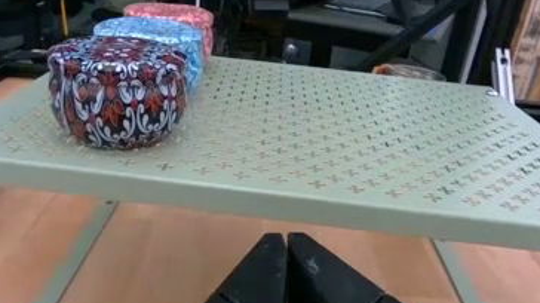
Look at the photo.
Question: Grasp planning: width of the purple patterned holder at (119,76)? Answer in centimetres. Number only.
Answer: 5.4

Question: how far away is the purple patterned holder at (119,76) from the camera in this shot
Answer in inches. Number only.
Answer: 7.2

